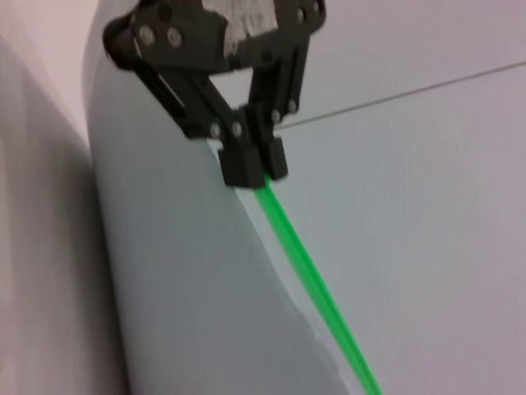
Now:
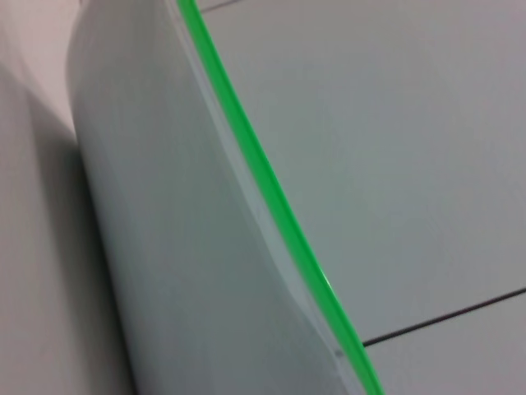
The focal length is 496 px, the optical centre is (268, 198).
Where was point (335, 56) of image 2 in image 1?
[381, 191]
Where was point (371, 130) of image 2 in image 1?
[418, 273]
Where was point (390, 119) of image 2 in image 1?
[439, 263]
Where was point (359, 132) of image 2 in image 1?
[405, 275]
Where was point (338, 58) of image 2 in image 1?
[383, 193]
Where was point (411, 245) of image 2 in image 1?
out of view
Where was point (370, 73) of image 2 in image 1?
[416, 211]
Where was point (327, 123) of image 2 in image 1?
[372, 262]
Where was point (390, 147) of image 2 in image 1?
[439, 295]
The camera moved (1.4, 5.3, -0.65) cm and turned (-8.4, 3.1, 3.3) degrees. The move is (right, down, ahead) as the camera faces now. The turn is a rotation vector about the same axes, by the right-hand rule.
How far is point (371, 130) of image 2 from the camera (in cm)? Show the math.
Match in image 1: (418, 273)
Lens distortion: small
With the camera's turn undone = (418, 273) rotated by (8.4, -3.1, -3.3) degrees = (390, 191)
Shift in y = 191 - 130 = 61 px
Pixels from centre = 191 - 198 = -7 px
Depth = (focal length × move down - pixels from centre × move ahead) / shift = (496 × 5.3 - (-7) × (-0.65)) / 61 = (2628.8 - 4.55) / 61 = 2624.25 / 61 = 43.0 cm
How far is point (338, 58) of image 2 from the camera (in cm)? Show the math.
Match in image 1: (383, 193)
Lens distortion: small
With the camera's turn undone = (383, 193) rotated by (8.4, -3.1, -3.3) degrees = (354, 114)
Shift in y = 114 - 58 = 56 px
Pixels from centre = 114 - 198 = -84 px
Depth = (focal length × move down - pixels from centre × move ahead) / shift = (496 × 5.3 - (-84) × (-0.65)) / 56 = (2628.8 - 54.6) / 56 = 2574.2 / 56 = 46.0 cm
